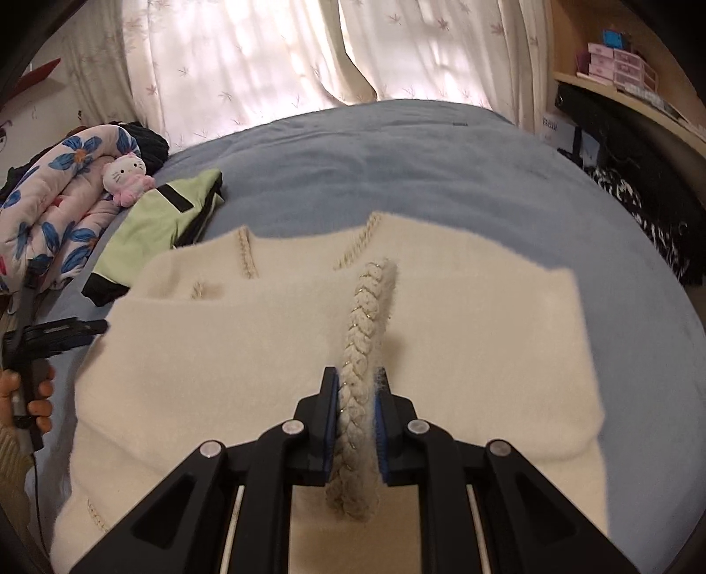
> Quick sanity check: the blue bed cover at pixel (441, 168) more than 30 cm out from the camera? Reply YES or NO.
YES
> The cream fluffy knitted garment at pixel (463, 336) is how far from the blue bed cover at pixel (441, 168)? (in centimetres)
34.8
> How far would I have to move to get from the spot at (485, 260) to the spot at (194, 123) in a straight line? (in centimetres)
128.3
